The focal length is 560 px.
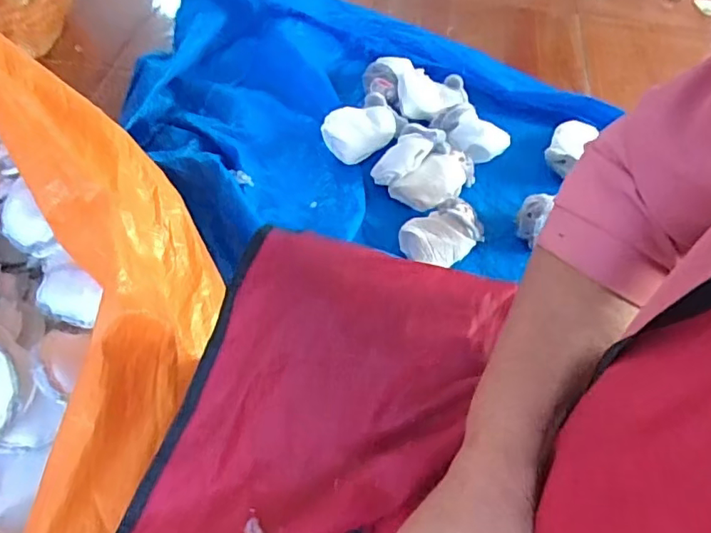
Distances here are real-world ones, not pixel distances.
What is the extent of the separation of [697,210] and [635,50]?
1.532 m

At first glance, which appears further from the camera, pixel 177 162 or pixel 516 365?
pixel 177 162

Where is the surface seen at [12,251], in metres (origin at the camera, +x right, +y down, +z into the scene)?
(-0.471, -0.020, 0.763)

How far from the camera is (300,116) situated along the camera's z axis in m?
1.230

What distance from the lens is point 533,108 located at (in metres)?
1.298

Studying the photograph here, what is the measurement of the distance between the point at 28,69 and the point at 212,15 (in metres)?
0.637

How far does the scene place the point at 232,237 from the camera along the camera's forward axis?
1.061 meters

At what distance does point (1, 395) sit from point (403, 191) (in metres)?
0.772

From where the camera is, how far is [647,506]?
203mm

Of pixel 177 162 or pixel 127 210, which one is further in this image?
pixel 177 162

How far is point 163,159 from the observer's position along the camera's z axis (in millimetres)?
1081

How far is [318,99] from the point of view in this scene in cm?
125.0

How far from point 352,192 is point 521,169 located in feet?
1.275

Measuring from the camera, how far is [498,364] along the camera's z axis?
32.3 cm

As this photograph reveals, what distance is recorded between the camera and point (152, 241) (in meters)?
0.774

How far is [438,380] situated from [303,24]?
1149 millimetres

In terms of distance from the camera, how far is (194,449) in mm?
461

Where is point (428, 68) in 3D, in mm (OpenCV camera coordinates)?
(172, -468, 1315)

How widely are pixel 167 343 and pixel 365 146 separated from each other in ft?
2.252

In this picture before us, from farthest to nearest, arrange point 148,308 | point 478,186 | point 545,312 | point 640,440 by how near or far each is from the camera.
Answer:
point 478,186, point 148,308, point 545,312, point 640,440

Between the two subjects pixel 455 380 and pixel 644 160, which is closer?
pixel 644 160

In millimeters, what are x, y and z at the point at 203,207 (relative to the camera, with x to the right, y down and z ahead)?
(-292, -114, 1067)

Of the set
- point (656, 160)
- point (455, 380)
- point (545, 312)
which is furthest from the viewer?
point (455, 380)
